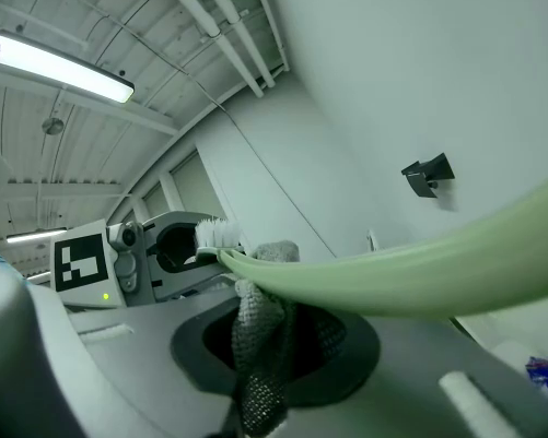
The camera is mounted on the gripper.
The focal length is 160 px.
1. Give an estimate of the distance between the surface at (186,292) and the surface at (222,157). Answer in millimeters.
1985 millimeters
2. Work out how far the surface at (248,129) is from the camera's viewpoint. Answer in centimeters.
173.1 centimeters
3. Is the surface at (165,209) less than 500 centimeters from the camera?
yep
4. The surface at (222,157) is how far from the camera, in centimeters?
187.8 centimeters
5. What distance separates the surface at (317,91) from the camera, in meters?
1.181 meters
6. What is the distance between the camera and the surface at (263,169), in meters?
1.760 meters
